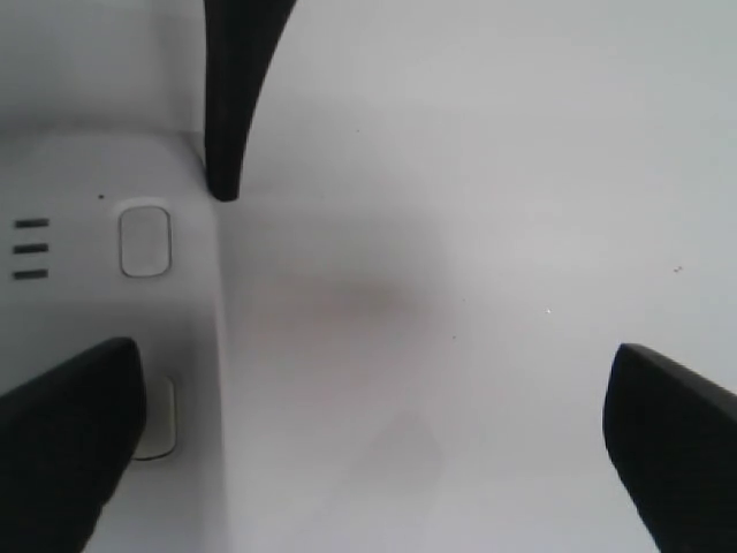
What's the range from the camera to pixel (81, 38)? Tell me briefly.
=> Approximately 17.9 cm.
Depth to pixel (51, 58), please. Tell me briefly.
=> Roughly 17.5 cm.
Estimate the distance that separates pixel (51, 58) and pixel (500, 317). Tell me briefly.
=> The distance is about 16.1 cm.
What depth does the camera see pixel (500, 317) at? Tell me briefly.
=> That's 18.3 cm.
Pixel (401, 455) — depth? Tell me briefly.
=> Its depth is about 16.6 cm.
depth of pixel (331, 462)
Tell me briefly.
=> Its depth is about 16.2 cm.
